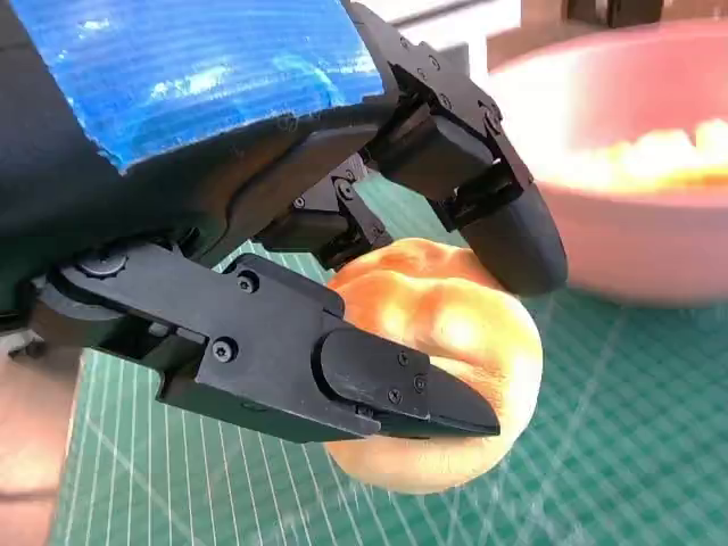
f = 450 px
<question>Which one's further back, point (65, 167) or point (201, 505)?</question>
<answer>Looks like point (201, 505).</answer>
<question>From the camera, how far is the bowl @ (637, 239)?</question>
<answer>Roughly 173 mm.</answer>
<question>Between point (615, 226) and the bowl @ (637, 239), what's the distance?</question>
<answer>approx 10 mm</answer>
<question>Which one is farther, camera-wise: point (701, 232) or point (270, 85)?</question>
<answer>Point (701, 232) is the more distant one.</answer>
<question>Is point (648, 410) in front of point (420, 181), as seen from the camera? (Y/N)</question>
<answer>N</answer>
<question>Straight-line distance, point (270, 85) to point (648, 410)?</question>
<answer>209 mm</answer>
